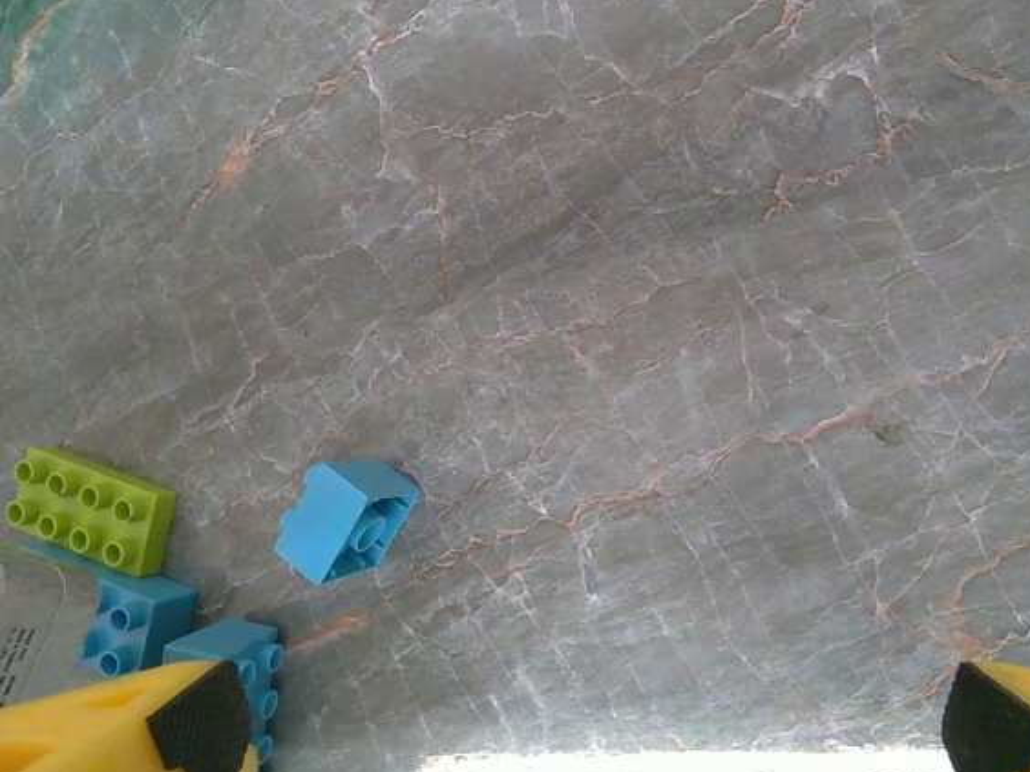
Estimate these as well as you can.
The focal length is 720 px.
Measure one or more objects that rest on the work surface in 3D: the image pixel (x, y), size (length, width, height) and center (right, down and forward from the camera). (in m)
- blue toy brick: [347, 515], [0.035, 0.024, 0.032], [-0.049, 0.041, 0.228] m

